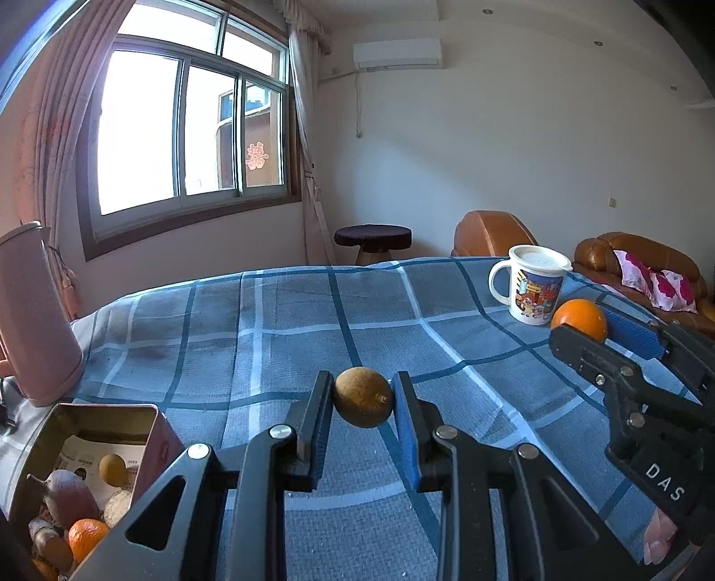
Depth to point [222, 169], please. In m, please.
1.52 metres, roughly.
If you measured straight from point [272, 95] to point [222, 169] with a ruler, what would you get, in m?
Roughly 0.94 metres in a straight line.
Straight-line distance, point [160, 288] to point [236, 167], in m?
Estimated: 1.58 metres.
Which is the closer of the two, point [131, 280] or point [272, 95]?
That's point [131, 280].
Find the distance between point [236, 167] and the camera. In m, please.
I'd say 1.60 metres.
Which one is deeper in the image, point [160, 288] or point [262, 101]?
point [262, 101]
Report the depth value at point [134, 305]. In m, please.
0.31 metres.
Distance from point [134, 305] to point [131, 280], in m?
About 0.86 metres apart.
